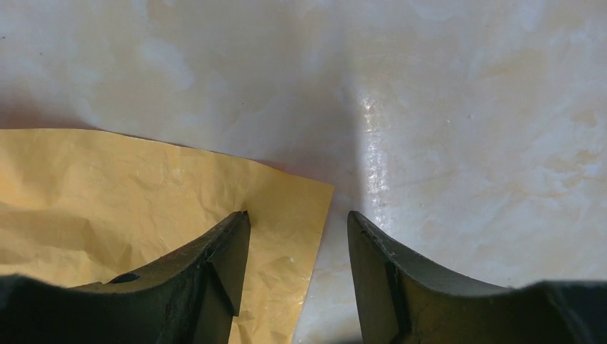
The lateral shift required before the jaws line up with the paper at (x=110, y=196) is 0.089 m left.
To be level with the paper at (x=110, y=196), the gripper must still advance 0.007 m.
